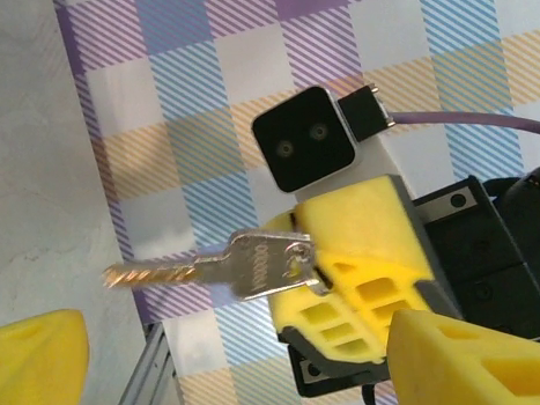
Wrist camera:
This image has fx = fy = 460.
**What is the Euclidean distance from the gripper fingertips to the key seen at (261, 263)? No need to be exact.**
About 3 centimeters.

